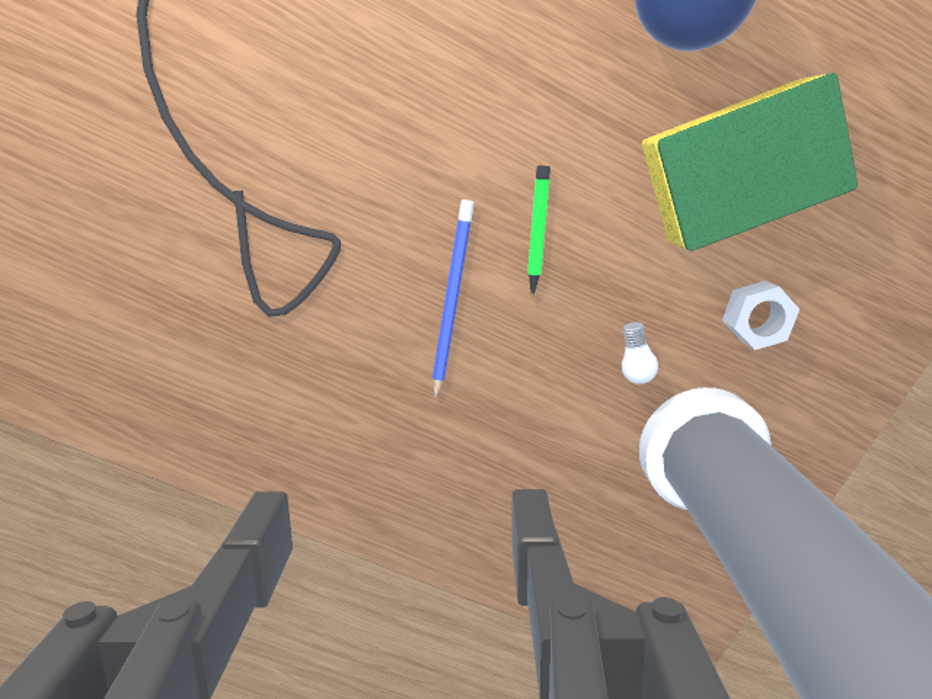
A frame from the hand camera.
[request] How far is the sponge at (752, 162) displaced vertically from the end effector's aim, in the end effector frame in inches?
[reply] up by 2.8
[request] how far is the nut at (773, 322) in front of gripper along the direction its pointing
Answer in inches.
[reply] 12.3
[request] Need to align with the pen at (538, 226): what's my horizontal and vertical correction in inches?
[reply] right by 2.3, then up by 1.2
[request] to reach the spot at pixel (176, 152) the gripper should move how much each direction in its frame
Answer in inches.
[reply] left by 6.6, then up by 3.0, then forward by 11.7
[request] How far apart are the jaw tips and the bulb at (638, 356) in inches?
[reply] 12.8
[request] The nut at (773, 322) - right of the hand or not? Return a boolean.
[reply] True
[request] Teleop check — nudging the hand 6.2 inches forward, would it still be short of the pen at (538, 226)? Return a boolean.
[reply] True
